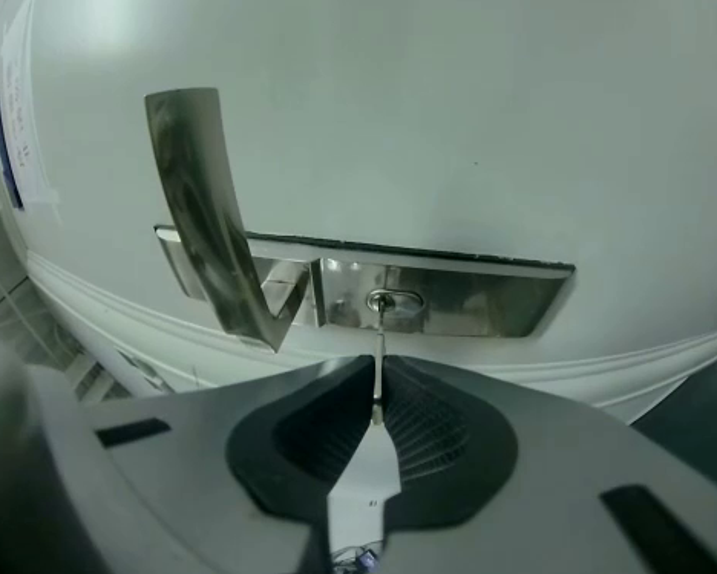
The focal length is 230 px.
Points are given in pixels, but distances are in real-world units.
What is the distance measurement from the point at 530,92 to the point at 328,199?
0.12 m

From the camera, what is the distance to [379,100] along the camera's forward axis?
0.292 ft

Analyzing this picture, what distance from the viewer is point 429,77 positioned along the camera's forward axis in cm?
7.7

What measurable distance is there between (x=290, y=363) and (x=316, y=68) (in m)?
0.25

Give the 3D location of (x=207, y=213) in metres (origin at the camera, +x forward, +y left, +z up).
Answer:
(0.088, 0.065, 0.029)

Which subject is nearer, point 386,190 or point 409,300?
point 386,190

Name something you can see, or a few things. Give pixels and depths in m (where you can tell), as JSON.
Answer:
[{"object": "brushed-metal plate", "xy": [498, 297], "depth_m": 0.144}, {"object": "key", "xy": [380, 349]}, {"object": "door lock", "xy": [394, 308], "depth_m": 0.160}, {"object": "lever handle", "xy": [207, 222]}]

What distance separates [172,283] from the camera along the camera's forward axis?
210mm

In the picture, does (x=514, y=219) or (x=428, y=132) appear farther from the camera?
(x=514, y=219)

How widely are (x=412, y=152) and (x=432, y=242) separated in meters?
0.06

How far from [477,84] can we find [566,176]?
0.07 m

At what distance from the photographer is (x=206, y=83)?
0.293 ft

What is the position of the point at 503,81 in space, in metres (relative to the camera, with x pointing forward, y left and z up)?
(0.071, -0.068, 0.096)

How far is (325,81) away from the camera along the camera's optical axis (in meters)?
0.09

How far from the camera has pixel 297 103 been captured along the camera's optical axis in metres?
0.09

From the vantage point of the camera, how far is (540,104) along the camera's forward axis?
0.07 meters

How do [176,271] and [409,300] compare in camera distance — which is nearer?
[409,300]

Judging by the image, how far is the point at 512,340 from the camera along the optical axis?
0.18m
